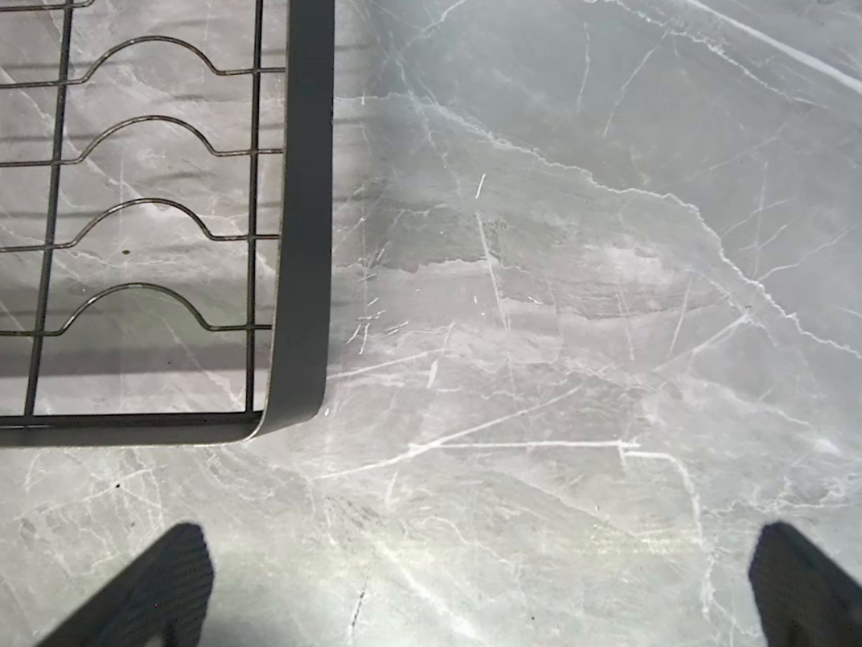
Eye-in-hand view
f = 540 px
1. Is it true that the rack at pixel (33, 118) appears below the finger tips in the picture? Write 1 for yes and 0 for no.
0.
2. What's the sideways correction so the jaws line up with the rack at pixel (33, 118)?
0.222 metres left, more or less.
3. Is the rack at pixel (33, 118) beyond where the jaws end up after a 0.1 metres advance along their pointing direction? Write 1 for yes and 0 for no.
1
